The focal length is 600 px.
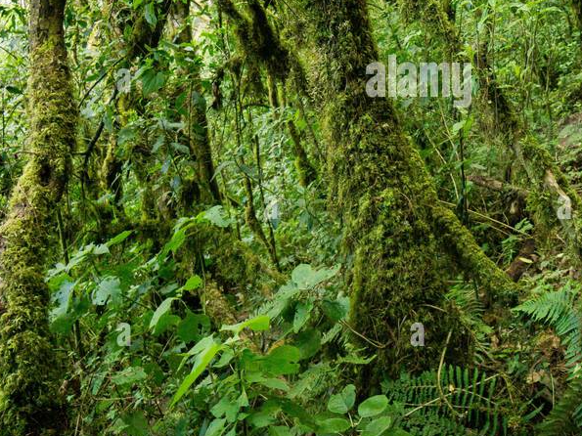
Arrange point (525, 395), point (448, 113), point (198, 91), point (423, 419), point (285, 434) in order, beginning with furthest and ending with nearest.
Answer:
point (448, 113)
point (198, 91)
point (525, 395)
point (423, 419)
point (285, 434)

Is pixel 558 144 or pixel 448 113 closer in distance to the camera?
pixel 448 113

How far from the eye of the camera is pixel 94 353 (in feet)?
15.5

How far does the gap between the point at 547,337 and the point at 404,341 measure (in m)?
1.89

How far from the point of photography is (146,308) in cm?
455

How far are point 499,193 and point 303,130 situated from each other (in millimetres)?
2987

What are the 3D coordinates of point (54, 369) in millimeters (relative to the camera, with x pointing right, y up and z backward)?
(-865, -551, -2636)

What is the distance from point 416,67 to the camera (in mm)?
4431

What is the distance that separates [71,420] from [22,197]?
1.35 m

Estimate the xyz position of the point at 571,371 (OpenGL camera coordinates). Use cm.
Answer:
(191, -106, -395)

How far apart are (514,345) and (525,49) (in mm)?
5849

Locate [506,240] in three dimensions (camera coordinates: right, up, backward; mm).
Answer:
(2324, -267, -6238)

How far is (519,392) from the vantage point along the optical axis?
12.5ft

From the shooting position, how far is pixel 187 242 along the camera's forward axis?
4541 mm

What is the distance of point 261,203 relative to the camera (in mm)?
5192

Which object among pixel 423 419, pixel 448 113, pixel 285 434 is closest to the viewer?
pixel 285 434

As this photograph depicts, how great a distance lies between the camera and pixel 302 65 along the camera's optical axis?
4082 millimetres

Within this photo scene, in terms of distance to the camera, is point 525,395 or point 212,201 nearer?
point 525,395

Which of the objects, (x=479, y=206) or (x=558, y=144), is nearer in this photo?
(x=479, y=206)

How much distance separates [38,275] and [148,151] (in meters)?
2.37

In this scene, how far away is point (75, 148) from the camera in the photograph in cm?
320

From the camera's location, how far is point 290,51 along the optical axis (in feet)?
14.1

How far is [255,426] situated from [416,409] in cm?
99
